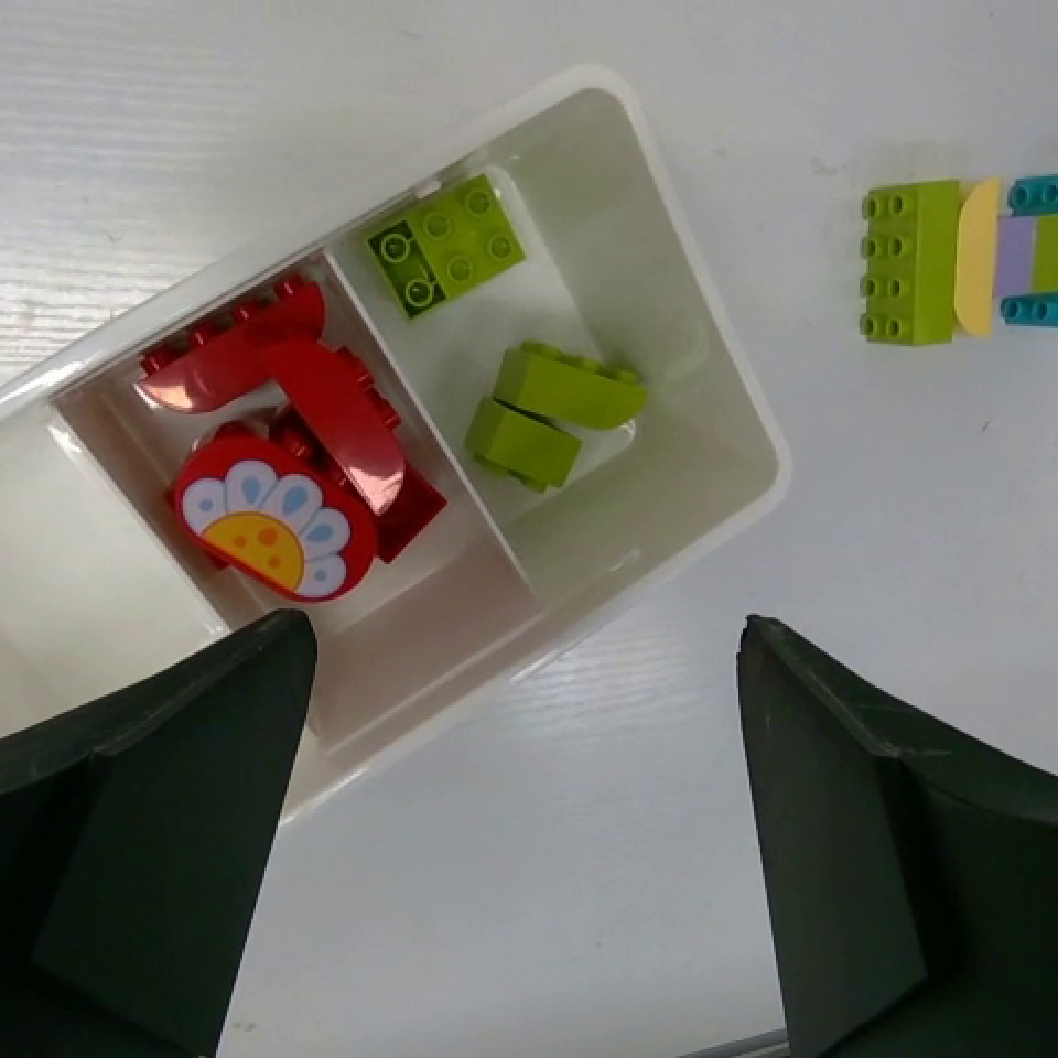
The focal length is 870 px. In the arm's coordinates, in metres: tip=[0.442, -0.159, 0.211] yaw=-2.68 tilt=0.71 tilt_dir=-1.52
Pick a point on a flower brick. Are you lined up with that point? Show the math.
Flower brick: pixel (272, 512)
Where the gripper would land if lowered vertically: (391, 495)
Error right in the image ≈ -0.036 m
Error up in the image ≈ -0.003 m
Image right, in the arm's axes = (cos(yaw), sin(yaw)) = (cos(-2.68), sin(-2.68)) = (-0.895, -0.445)
Image up, in the arm's axes = (-sin(yaw), cos(yaw)) = (0.445, -0.895)
Move = error right × image right + error up × image up = -0.036 × (-0.895, -0.445) + (-0.003) × (0.445, -0.895) = (0.031, 0.019) m
New position = tip + move = (0.442, -0.159) + (0.031, 0.019) = (0.473, -0.140) m
Length of the move = √(0.031² + 0.019²) = 0.036 m
Lined up (within 0.02 m)? 0.036 ≥ 0.02, so no
